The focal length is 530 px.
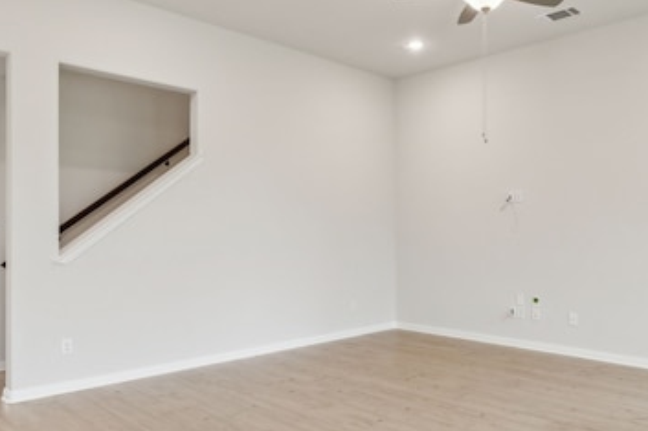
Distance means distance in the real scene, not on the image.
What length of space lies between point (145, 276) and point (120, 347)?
2.09ft

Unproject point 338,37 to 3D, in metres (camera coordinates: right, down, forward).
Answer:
(0.18, -1.83, 5.63)

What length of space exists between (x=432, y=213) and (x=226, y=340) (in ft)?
9.61

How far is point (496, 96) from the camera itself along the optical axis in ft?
19.6

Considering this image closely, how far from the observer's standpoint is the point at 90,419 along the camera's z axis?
12.3 feet

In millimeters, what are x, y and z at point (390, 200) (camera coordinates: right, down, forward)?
(899, -184, 7023)

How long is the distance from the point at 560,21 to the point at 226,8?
3.11m

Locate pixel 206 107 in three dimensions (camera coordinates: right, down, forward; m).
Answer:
(-1.09, -1.02, 5.28)

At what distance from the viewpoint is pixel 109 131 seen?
5.86 metres

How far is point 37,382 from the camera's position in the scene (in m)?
4.26

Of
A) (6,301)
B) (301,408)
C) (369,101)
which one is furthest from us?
(369,101)

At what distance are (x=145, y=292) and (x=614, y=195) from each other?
4465 millimetres

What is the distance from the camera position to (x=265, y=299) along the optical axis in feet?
18.5

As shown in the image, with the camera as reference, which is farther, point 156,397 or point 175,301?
point 175,301

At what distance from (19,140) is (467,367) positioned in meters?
4.19

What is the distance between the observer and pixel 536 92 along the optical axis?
5602 mm

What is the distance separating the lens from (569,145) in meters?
5.33

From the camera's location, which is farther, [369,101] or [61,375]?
[369,101]

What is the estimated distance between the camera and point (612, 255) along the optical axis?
4.96 meters

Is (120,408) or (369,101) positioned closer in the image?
(120,408)

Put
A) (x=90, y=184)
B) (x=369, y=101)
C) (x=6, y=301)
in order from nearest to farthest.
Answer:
(x=6, y=301) < (x=90, y=184) < (x=369, y=101)

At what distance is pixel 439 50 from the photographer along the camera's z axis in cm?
594

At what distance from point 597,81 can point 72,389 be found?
5478mm
